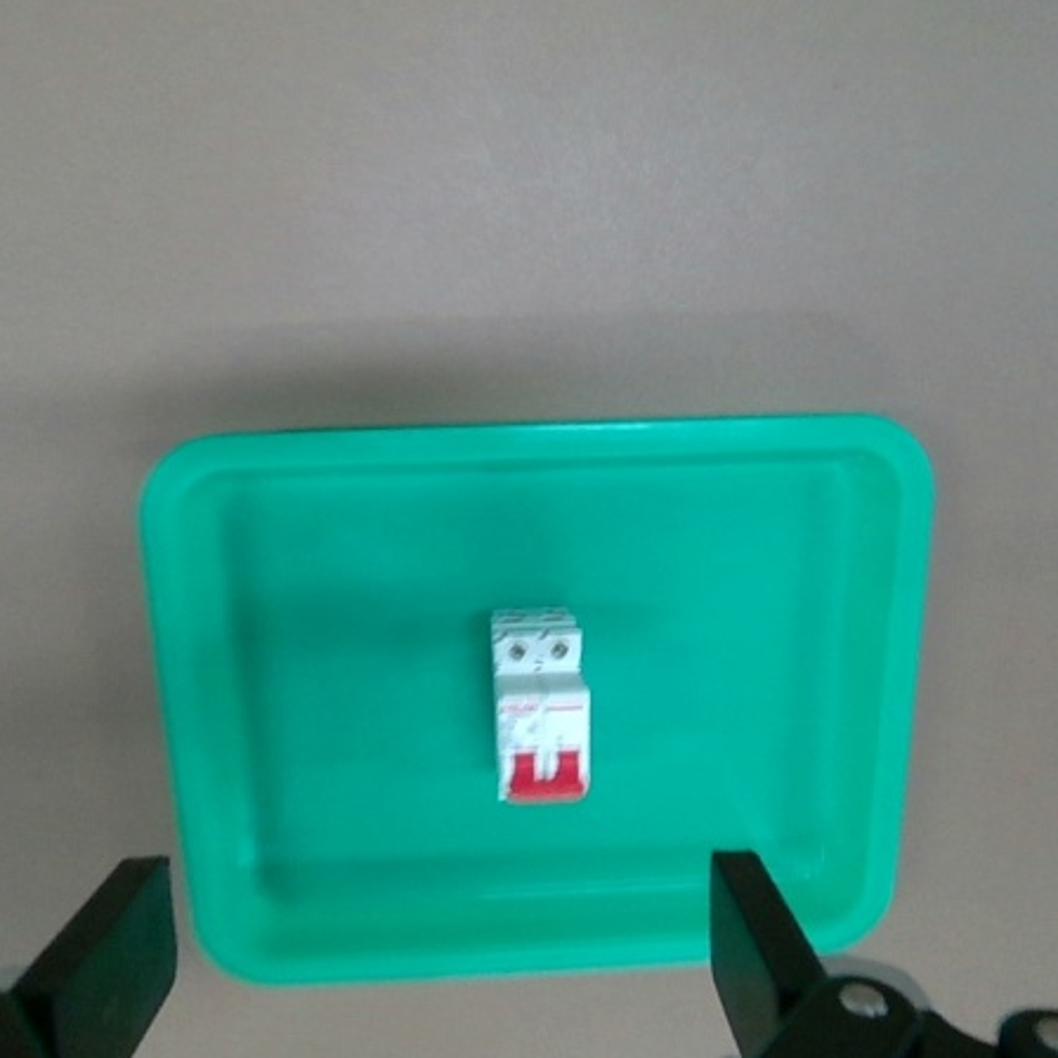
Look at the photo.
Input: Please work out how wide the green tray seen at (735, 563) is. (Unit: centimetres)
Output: 33.0
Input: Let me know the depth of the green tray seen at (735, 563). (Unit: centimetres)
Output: 41.5
